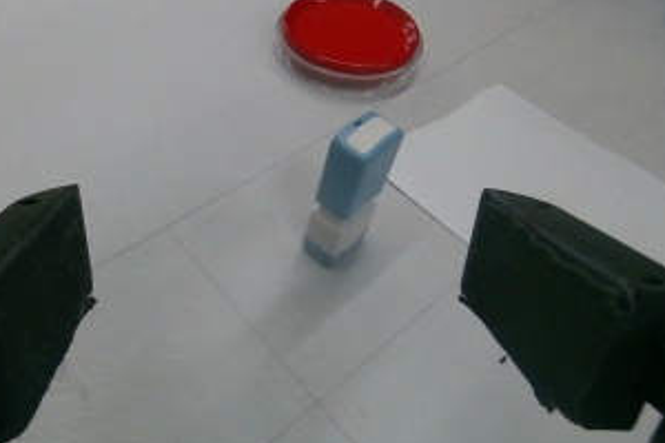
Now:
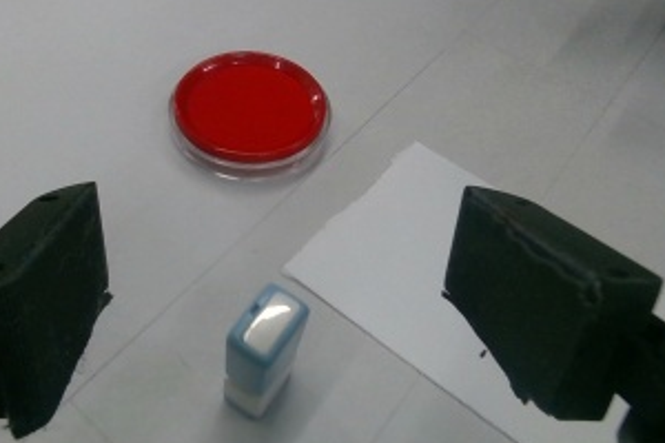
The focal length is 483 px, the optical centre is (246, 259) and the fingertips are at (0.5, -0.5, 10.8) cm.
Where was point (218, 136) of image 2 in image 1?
[319, 47]
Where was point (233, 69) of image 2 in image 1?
[338, 3]
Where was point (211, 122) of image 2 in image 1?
[314, 37]
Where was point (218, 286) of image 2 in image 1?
[305, 166]
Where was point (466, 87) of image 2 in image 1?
[553, 48]
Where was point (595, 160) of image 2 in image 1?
out of view
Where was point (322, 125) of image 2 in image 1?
[413, 56]
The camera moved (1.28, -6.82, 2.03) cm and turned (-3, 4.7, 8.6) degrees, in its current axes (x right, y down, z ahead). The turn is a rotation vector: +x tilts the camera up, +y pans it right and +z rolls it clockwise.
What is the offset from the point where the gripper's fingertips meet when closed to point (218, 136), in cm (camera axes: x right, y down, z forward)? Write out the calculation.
Match in image 1: (319, 47)
Lens distortion: small
Without the rotation = (319, 47) rotated by (3, -4.7, -8.6) degrees = (245, 12)
Disparity in y = 12 - 136 = -124 px
Pixels from centre = 12 - 259 = -247 px
Depth = (focal length × move down - pixels from centre × move ahead) / disparity = (483 × (-6.82) - (-247) × 2.03) / (-124) = (-3294.06 - (-501.41)) / (-124) = -2792.65 / (-124) = 22.5 cm
Right of the camera = (x - centre x) × depth / focal length = (218 - 246) × 22.5 / 483 = -1.3 cm
Down from the camera = (y - centre y) × depth / focal length = (136 - 259) × 22.5 / 483 = -5.7 cm
From the fingertips = (right, down, depth) - fingertips = (-1.3, -5.7, 22.5) - (0.5, -0.5, 10.8) = (-1.8, -5.2, 11.7) cm
Is that point where the fingertips would close? no
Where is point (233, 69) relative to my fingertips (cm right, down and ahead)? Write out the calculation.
Match in image 1: (338, 3)
Lens distortion: small
Without the rotation = (338, 3) rotated by (3, -4.7, -8.6) degrees = (258, -36)
Disparity in y = -36 - 69 = -105 px
Pixels from centre = -36 - 259 = -295 px
Depth = (focal length × move down - pixels from centre × move ahead) / disparity = (483 × (-6.82) - (-295) × 2.03) / (-105) = (-3294.06 - (-598.85)) / (-105) = -2695.21 / (-105) = 25.7 cm
Right of the camera = (x - centre x) × depth / focal length = (233 - 246) × 25.7 / 483 = -0.7 cm
Down from the camera = (y - centre y) × depth / focal length = (69 - 259) × 25.7 / 483 = -10.1 cm
From the fingertips = (right, down, depth) - fingertips = (-0.7, -10.1, 25.7) - (0.5, -0.5, 10.8) = (-1.2, -9.6, 14.9) cm
Is that point where the fingertips would close? no
